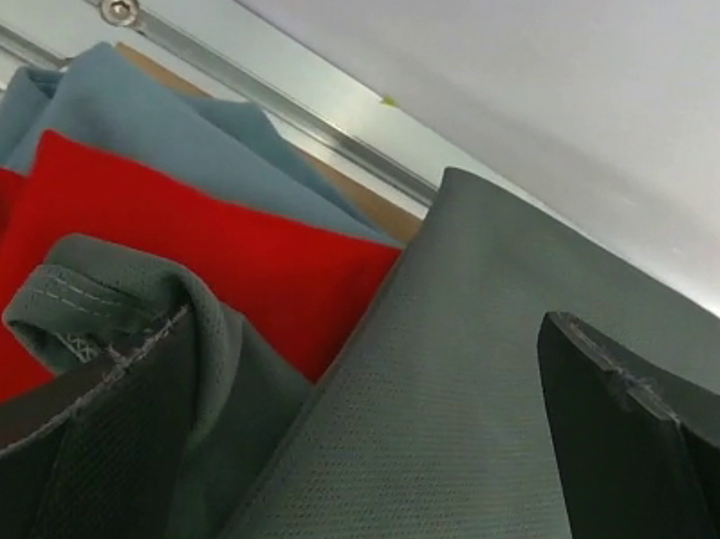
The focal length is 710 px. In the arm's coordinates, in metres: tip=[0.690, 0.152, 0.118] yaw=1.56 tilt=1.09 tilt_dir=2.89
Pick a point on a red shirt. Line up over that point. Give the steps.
Red shirt: pixel (304, 282)
Spot straight below the gripper: (322, 323)
Gap right in the picture ≈ -0.004 m
Gap up in the picture ≈ 0.011 m
Picture right, in the arm's axes = (cos(yaw), sin(yaw)) = (cos(1.56), sin(1.56)) = (0.011, 1.000)
Picture up, in the arm's axes = (-sin(yaw), cos(yaw)) = (-1.000, 0.011)
Move = gap right × picture right + gap up × picture up = -0.004 × (0.011, 1.000) + 0.011 × (-1.000, 0.011) = (-0.011, -0.004) m
Target = tip + move = (0.690, 0.152) + (-0.011, -0.004) = (0.679, 0.148) m
Distance to move = √((-0.011)² + (-0.004)²) = 0.012 m
Lined up to begin with (within 0.02 m)? 0.012 < 0.02, so yes
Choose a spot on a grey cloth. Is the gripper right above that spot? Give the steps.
Grey cloth: pixel (403, 530)
Spot straight below the gripper: (322, 323)
Gap right in the picture ≈ 0.006 m
Gap up in the picture ≈ -0.043 m
Picture right, in the arm's axes = (cos(yaw), sin(yaw)) = (cos(1.56), sin(1.56)) = (0.011, 1.000)
Picture up, in the arm's axes = (-sin(yaw), cos(yaw)) = (-1.000, 0.011)
Move = gap right × picture right + gap up × picture up = 0.006 × (0.011, 1.000) + (-0.043) × (-1.000, 0.011) = (0.043, 0.006) m
Target = tip + move = (0.690, 0.152) + (0.043, 0.006) = (0.733, 0.158) m
Distance to move = √(0.043² + 0.006²) = 0.043 m
Lined up (within 0.02 m)? 0.043 ≥ 0.02, so no
